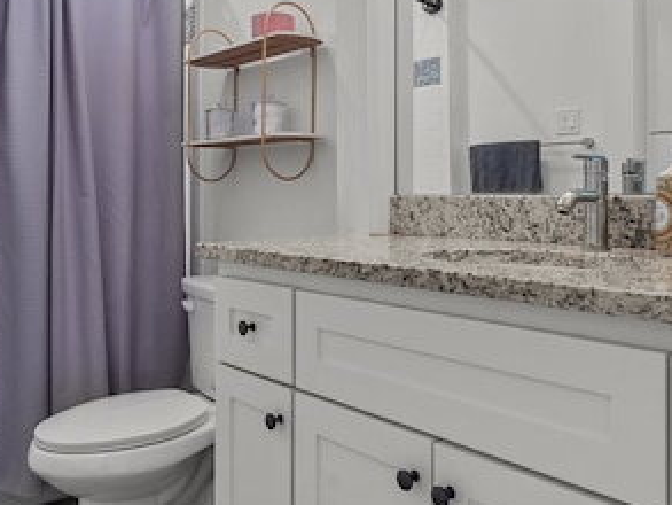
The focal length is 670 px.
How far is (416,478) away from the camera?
3.10 ft

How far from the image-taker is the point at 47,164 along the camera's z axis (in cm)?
208

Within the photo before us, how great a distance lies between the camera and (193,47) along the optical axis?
238cm

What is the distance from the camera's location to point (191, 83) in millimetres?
2431

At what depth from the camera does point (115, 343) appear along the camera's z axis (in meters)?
2.25

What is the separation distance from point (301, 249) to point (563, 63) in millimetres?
668

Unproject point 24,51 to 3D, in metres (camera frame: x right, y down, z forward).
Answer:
(-0.97, -0.63, 2.01)

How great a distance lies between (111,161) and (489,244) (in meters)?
1.36

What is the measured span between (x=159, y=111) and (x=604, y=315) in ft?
6.31

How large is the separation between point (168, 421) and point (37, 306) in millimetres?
621

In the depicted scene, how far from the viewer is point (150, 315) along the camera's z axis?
2307mm

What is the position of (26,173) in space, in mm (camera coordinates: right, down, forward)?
(-950, -248, 2024)

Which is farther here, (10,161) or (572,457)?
(10,161)

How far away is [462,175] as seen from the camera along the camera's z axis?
1.57 metres

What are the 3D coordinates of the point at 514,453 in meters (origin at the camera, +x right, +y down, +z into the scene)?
(0.22, 0.24, 0.83)

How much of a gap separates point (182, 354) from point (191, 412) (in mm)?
584

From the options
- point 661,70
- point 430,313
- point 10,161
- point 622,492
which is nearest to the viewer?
point 622,492

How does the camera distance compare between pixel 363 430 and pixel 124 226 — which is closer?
pixel 363 430

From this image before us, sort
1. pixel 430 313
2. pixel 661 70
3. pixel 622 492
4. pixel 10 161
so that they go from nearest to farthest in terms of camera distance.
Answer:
pixel 622 492, pixel 430 313, pixel 661 70, pixel 10 161

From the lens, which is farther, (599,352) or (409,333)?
(409,333)

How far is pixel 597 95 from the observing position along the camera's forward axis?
1.31 m

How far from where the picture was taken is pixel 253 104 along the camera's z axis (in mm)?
2095

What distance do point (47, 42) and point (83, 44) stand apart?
120 mm
